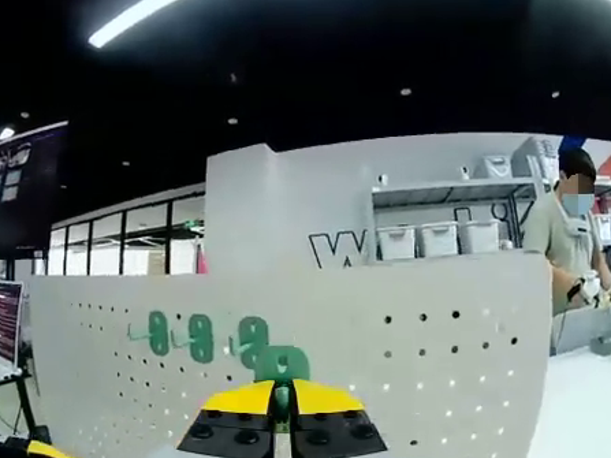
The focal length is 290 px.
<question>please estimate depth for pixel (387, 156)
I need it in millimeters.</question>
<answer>Close to 2747 millimeters.</answer>
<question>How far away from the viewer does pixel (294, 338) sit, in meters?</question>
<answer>Depth: 0.209 meters.</answer>
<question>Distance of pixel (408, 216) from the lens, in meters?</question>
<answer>2.551 meters, roughly.</answer>
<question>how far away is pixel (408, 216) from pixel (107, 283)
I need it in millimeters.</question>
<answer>It comes to 2571 millimeters.</answer>
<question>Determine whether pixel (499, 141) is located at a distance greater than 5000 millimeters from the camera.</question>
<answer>nope</answer>
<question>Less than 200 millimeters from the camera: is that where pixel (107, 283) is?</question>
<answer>nope</answer>
